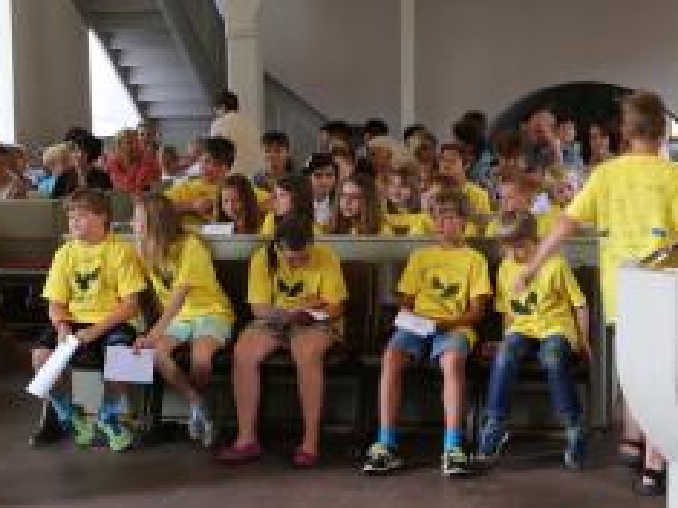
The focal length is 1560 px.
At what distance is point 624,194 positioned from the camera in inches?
238

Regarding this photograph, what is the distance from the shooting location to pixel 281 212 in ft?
23.7

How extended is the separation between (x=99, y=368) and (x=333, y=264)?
1.19 metres

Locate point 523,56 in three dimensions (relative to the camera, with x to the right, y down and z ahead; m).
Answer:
(2.31, -2.47, 19.40)

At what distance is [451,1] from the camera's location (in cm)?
1962

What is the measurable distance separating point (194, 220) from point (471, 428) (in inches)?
69.0

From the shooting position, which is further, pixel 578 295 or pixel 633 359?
pixel 578 295

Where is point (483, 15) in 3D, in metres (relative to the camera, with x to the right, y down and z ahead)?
(1.81, -2.99, 19.54)

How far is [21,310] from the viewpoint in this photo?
1053 cm

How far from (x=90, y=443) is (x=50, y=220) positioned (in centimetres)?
304

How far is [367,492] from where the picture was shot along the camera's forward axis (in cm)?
642

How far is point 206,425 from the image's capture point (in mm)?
7250

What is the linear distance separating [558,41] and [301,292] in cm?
1270

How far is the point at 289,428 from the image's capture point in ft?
25.1

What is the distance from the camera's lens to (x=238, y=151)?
12.6 meters

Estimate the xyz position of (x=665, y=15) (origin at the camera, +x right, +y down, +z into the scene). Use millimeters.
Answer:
(4002, -2925, 18941)

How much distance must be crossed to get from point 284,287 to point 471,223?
3.36ft

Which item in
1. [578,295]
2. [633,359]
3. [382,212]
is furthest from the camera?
[382,212]

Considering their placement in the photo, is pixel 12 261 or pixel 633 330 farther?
pixel 12 261

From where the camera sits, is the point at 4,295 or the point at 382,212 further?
the point at 4,295

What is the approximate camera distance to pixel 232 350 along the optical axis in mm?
7355

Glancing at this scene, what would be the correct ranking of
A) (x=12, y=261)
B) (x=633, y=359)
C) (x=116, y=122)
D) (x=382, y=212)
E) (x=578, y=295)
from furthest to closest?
(x=116, y=122) > (x=12, y=261) > (x=382, y=212) > (x=578, y=295) > (x=633, y=359)

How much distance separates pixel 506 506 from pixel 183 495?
1.33m
